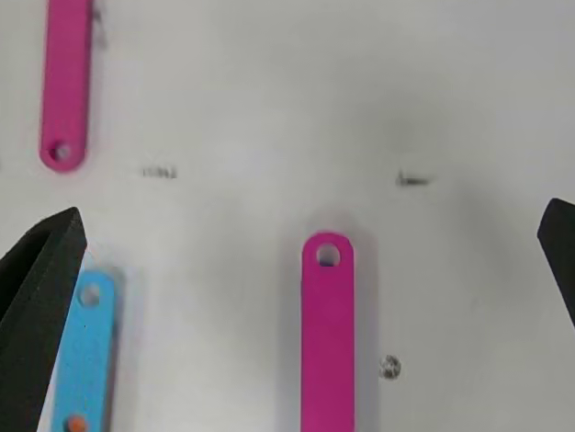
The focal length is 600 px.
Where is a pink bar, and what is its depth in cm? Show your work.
Position in the image: (328, 279)
Endpoints: (301, 400), (354, 400)
Span in pixels = 354 - 301 = 53 px
Real span: about 1.9 cm
Distance = focal length * real span / span in pixels = 600 * 1.9 / 53 = 21.5 cm
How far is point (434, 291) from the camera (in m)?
0.235
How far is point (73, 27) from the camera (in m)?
0.256
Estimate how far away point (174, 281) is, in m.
0.242
